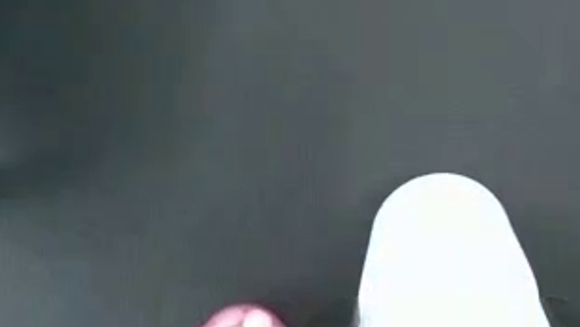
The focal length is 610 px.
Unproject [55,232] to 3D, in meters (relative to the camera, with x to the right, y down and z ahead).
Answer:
(-0.055, 0.017, 0.154)

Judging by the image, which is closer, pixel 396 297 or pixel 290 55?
pixel 396 297

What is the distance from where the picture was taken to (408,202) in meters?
0.126

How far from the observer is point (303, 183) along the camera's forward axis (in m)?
0.150

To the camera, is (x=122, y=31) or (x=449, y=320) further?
(x=122, y=31)

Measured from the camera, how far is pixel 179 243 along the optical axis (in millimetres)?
152

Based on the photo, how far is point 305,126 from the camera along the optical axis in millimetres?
150

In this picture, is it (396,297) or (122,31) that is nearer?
(396,297)

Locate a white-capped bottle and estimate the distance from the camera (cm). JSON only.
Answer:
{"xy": [449, 316], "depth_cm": 8.2}

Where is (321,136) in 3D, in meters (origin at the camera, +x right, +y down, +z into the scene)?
(0.008, -0.006, 0.150)

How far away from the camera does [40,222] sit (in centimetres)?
15.5

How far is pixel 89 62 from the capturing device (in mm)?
154

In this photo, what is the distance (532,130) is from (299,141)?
0.058 meters

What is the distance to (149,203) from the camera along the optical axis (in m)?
0.153

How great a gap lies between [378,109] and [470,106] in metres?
0.023

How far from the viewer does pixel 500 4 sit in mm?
146

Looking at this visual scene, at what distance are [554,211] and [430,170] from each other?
1.32 inches

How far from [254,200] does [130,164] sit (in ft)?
0.099
